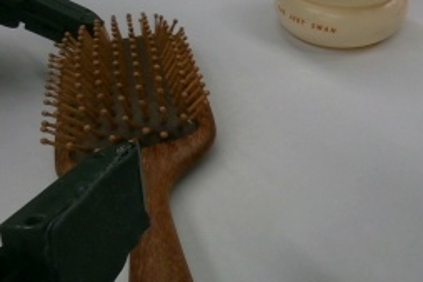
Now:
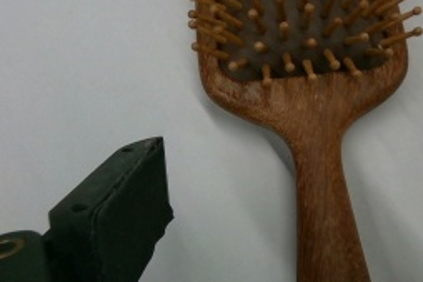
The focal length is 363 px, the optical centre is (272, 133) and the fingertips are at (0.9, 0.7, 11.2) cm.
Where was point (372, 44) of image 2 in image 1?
[185, 119]
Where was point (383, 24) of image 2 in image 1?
[194, 104]
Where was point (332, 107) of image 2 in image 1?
[156, 165]
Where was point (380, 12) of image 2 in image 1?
[191, 98]
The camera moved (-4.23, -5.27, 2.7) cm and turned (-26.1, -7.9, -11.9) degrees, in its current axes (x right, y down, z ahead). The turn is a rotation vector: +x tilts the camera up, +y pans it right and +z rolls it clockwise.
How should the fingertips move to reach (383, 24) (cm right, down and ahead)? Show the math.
Match in image 1: (194, 104)
Lens distortion: small
Corrected for the turn = (194, 104) rotated by (26.1, 7.9, 11.9) degrees = (265, -92)
Parallax in x = 265 - 383 = -118 px
Pixels from centre = 265 - 272 = -7 px
Depth = (focal length * move right - pixels from centre * move ahead) / parallax = (363 * (-4.23) - (-7) * 2.7) / (-118) = (-1535.49 - (-18.9)) / (-118) = -1516.59 / (-118) = 12.9 cm
Right of the camera = (x - centre x) * depth / focal length = (383 - 272) * 12.9 / 363 = 3.9 cm
Down from the camera = (y - centre y) * depth / focal length = (24 - 133) * 12.9 / 363 = -3.9 cm
From the fingertips = (right, down, depth) - fingertips = (3.9, -3.9, 12.9) - (0.9, 0.7, 11.2) = (3.0, -4.6, 1.7) cm
Would the fingertips close on that exact spot? no
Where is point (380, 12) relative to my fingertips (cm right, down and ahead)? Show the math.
Match in image 1: (191, 98)
Lens distortion: small
Corrected for the turn = (191, 98) rotated by (26.1, 7.9, 11.9) degrees = (263, -101)
Parallax in x = 263 - 380 = -117 px
Pixels from centre = 263 - 272 = -9 px
Depth = (focal length * move right - pixels from centre * move ahead) / parallax = (363 * (-4.23) - (-9) * 2.7) / (-117) = (-1535.49 - (-24.3)) / (-117) = -1511.19 / (-117) = 12.9 cm
Right of the camera = (x - centre x) * depth / focal length = (380 - 272) * 12.9 / 363 = 3.8 cm
Down from the camera = (y - centre y) * depth / focal length = (12 - 133) * 12.9 / 363 = -4.3 cm
From the fingertips = (right, down, depth) - fingertips = (3.8, -4.3, 12.9) - (0.9, 0.7, 11.2) = (2.9, -5.0, 1.7) cm
Would the fingertips close on that exact spot? no
